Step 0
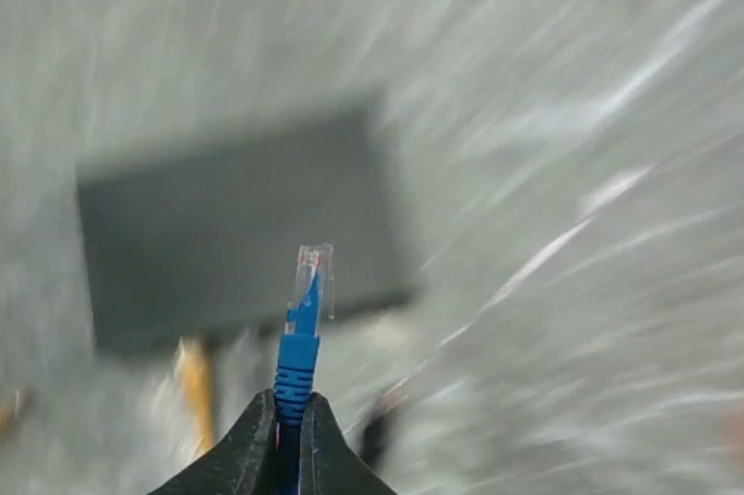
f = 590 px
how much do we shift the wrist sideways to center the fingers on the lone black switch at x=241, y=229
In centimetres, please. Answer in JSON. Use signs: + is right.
{"right_cm": -2.9}
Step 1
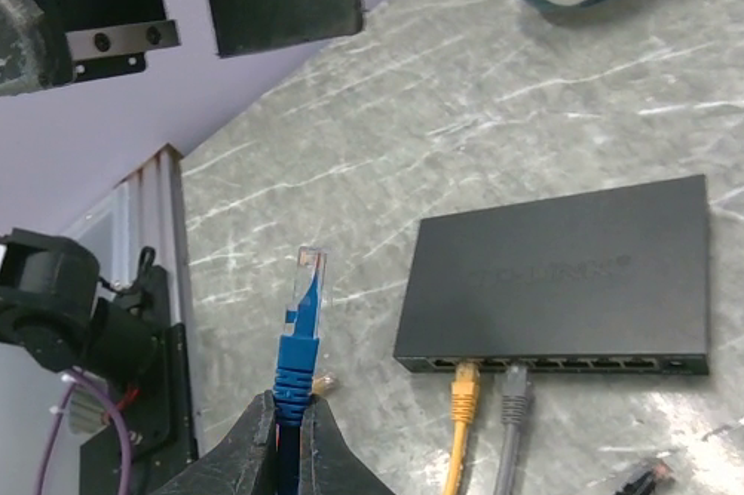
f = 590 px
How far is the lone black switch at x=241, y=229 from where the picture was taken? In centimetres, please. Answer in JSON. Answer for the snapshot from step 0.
{"answer_cm": 27.6}
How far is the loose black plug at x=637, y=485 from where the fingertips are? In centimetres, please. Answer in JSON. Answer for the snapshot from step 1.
{"answer_cm": 19.8}
